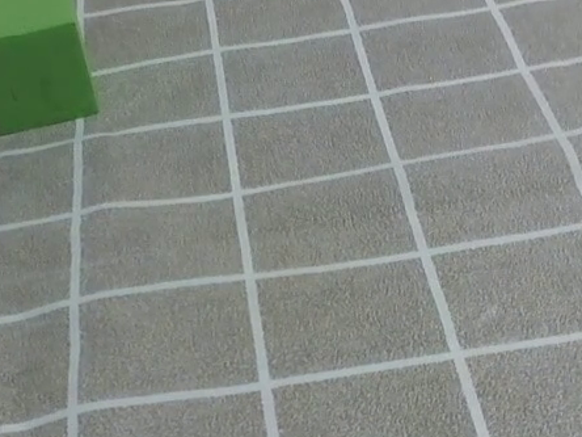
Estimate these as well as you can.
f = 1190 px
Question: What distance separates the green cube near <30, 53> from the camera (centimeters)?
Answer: about 37.4 cm

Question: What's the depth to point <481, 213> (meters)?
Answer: about 0.334 m

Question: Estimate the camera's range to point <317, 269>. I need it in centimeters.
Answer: about 32.2 cm

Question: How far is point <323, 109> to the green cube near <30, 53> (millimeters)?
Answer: about 94 mm

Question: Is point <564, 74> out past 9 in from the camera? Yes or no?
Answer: yes

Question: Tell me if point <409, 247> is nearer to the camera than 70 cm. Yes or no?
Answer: yes

